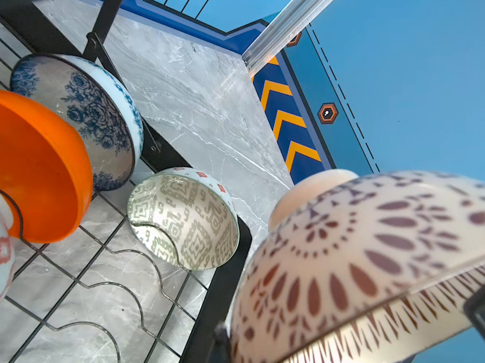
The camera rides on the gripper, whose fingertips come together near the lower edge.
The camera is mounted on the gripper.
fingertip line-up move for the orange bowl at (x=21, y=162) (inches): left by 6.4; up by 0.5
